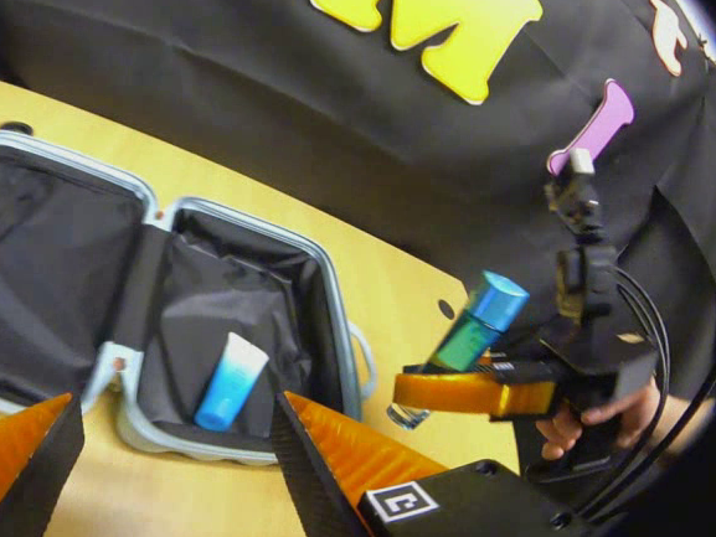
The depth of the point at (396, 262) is 0.776 meters.
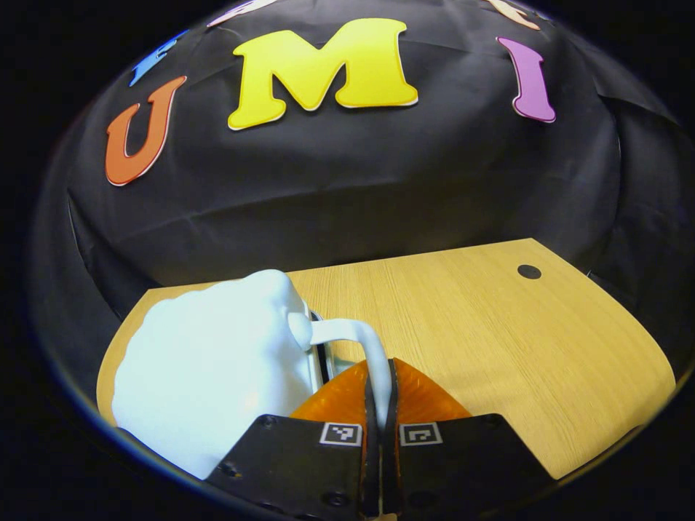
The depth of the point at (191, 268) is 0.473 meters.
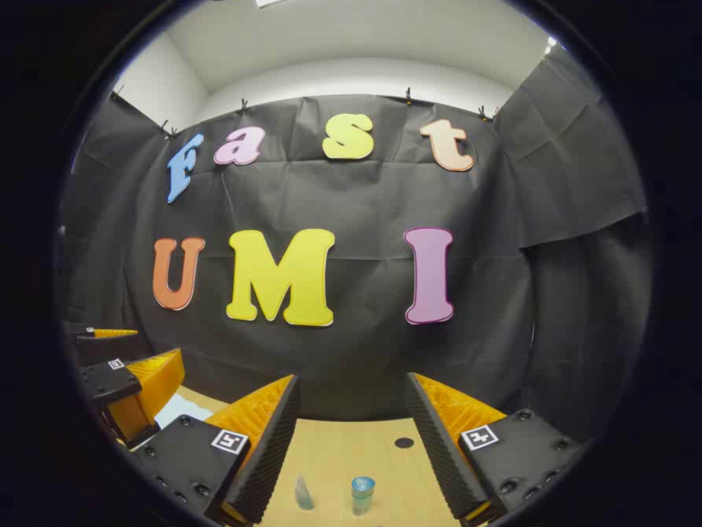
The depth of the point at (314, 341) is 0.699 meters.
